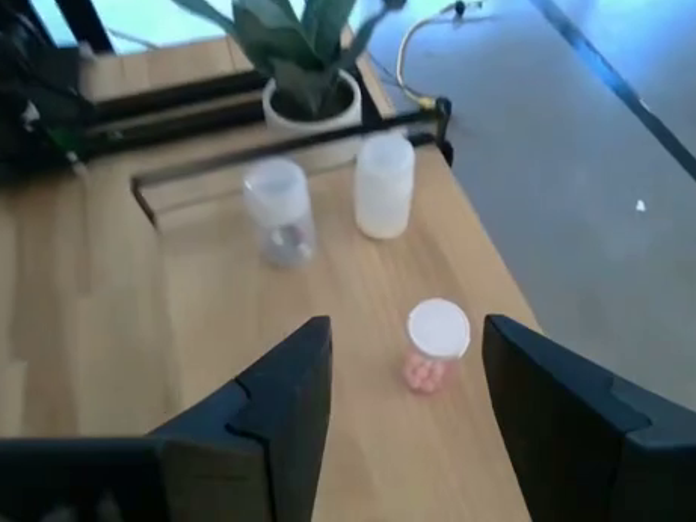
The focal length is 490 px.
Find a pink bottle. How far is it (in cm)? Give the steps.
Pixel: (438, 325)
Endpoints: (412, 344), (466, 349)
Span in pixels = √((466 - 412)² + (349 - 344)²) = 54 px
Physical span ≈ 2.3 cm
Distance = focal length · physical span / span in pixels = 490 · 2.3 / 54 = 20.9 cm
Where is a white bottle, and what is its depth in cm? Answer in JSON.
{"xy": [387, 154], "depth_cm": 26.3}
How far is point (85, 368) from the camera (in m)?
0.41
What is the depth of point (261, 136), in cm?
56.6
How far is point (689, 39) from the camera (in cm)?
215.5
